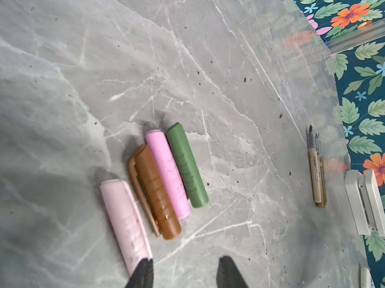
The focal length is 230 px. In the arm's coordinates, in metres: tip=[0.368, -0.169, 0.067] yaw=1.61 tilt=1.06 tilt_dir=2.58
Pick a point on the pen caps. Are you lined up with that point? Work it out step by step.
Pen caps: at (156, 180)
Spot straight below the gripper: (123, 261)
Offset right in the picture ≈ 0.015 m
Offset up in the picture ≈ 0.041 m
Picture right, in the arm's axes = (cos(yaw), sin(yaw)) = (cos(1.61), sin(1.61)) = (-0.039, 0.999)
Picture up, in the arm's axes = (-sin(yaw), cos(yaw)) = (-0.999, -0.039)
Move = offset right × picture right + offset up × picture up = 0.015 × (-0.039, 0.999) + 0.041 × (-0.999, -0.039) = (-0.042, 0.013) m
Target = tip + move = (0.368, -0.169) + (-0.042, 0.013) = (0.326, -0.156) m
Length of the move = √((-0.042)² + 0.013²) = 0.044 m
Lined up (within 0.02 m)? 0.044 ≥ 0.02, so no
